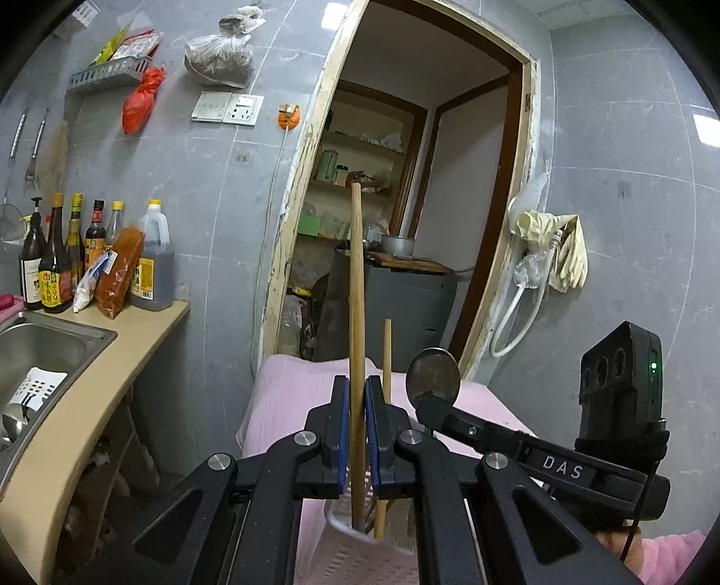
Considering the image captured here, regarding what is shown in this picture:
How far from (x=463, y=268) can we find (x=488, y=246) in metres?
0.394

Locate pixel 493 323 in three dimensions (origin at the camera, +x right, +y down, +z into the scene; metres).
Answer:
(0.490, 0.037, 0.902)

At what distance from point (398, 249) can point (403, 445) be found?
1417 mm

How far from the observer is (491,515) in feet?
0.167

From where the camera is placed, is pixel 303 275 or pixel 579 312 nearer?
pixel 579 312

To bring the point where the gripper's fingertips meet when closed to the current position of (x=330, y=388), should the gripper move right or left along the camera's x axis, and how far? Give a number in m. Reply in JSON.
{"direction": "left", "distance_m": 0.041}

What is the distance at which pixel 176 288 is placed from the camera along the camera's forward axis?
0.605 metres

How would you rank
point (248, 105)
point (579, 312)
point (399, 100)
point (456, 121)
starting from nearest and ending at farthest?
point (248, 105), point (579, 312), point (456, 121), point (399, 100)

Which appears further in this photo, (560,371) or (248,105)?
(560,371)

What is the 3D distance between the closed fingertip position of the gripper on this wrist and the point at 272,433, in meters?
0.240

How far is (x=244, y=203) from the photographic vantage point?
589 mm

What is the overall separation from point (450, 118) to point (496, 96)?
0.475 metres

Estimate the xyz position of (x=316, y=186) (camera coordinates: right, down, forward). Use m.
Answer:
(-0.289, -0.919, 1.852)

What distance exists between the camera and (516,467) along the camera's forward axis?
6.2 centimetres

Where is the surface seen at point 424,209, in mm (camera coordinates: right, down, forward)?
(464, -706, 1747)

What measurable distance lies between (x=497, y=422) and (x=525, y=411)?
49.3cm

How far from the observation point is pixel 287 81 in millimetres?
495

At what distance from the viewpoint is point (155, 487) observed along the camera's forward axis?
0.650 meters

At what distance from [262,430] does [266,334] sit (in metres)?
0.434

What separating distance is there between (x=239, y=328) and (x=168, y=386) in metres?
0.310

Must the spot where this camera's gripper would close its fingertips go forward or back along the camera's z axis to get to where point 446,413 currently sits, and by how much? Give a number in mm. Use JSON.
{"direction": "forward", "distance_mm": 26}

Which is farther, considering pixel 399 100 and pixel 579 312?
pixel 399 100

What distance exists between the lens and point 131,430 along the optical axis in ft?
1.796

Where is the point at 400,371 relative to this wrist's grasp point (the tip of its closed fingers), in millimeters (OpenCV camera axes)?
(218, 254, 1206)

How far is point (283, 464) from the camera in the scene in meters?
0.066

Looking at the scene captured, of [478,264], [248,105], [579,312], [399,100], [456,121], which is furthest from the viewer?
[399,100]

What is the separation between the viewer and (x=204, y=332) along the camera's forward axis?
665mm
